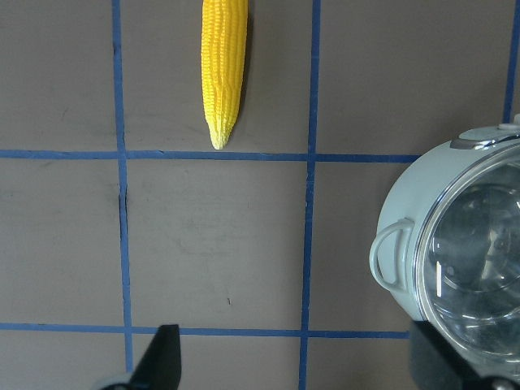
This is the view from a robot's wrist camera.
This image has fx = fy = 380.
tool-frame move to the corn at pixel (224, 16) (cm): left 5 / up 23 / forward 27
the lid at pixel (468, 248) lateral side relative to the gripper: right
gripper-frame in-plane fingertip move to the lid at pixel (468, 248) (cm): right 23 / down 3
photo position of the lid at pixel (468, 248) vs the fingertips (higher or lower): higher
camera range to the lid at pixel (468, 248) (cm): 44
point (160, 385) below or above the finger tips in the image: below
